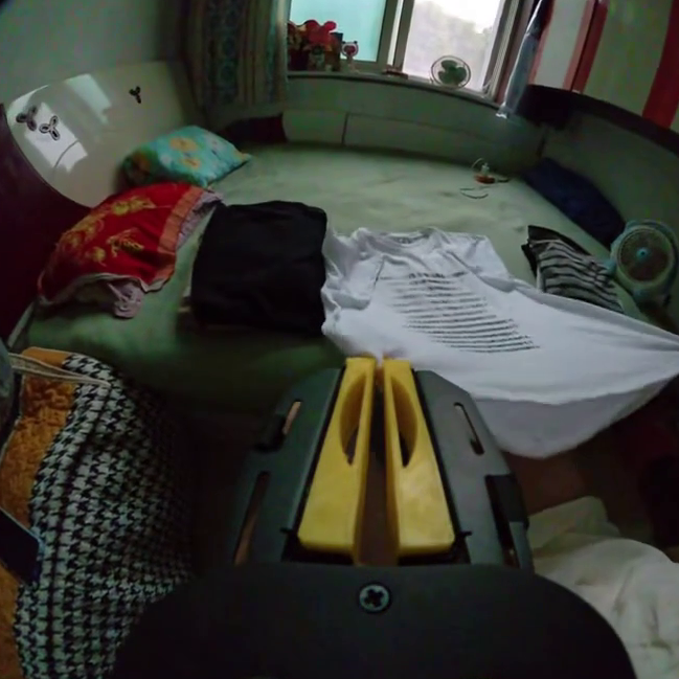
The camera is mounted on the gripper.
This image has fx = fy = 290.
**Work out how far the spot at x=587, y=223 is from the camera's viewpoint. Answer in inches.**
53.9 in

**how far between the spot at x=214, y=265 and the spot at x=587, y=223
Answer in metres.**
2.044 m

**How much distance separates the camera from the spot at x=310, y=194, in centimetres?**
123.9 cm

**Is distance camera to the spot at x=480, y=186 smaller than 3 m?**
yep

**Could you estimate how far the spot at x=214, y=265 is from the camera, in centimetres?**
69.7 cm

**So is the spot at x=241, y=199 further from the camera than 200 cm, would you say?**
nope

